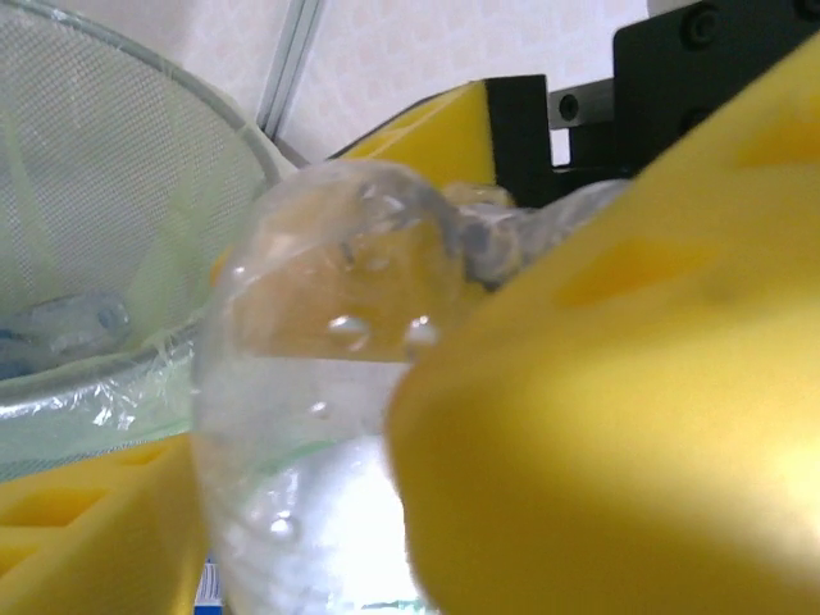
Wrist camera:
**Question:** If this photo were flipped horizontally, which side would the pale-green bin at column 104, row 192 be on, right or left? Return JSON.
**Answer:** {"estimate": "right"}

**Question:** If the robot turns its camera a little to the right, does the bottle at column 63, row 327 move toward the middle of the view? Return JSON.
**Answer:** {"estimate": "no"}

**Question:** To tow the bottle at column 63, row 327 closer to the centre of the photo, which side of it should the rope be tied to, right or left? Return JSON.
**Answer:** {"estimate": "right"}

